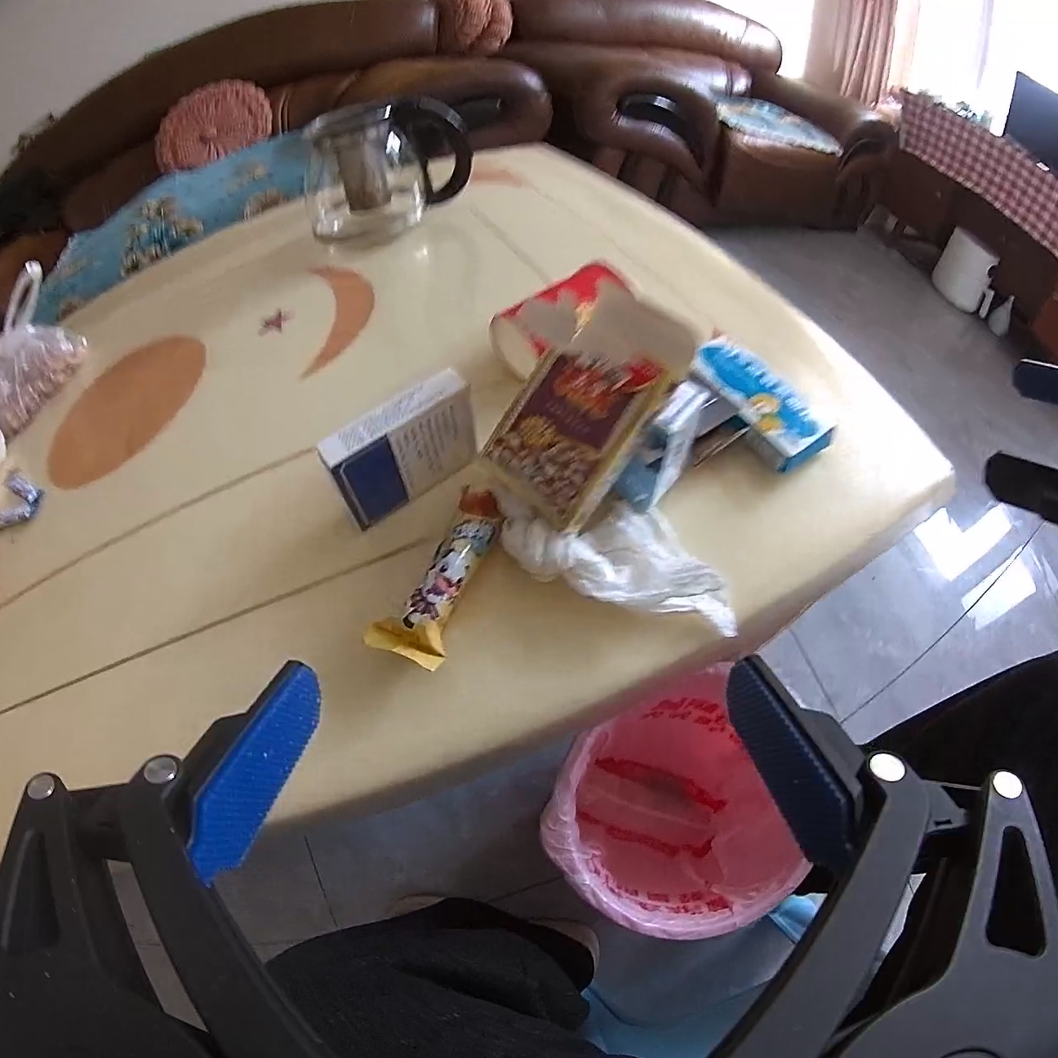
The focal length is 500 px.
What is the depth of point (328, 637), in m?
0.243
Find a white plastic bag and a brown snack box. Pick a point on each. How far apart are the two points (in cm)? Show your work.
White plastic bag: at (632, 562), depth: about 24.6 cm
Brown snack box: at (564, 440), depth: about 22.5 cm
Gap across the image: about 6.7 cm
Depth gap = 24.6 - 22.5 = 2.1 cm
Total distance = sqrt(gap across the image^2 + depth gap^2) = sqrt(6.7^2 + 2.1^2) = 7.0 cm
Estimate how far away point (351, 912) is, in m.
0.507
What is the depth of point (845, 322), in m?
1.172
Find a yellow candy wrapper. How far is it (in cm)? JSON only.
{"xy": [414, 635], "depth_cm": 22.2}
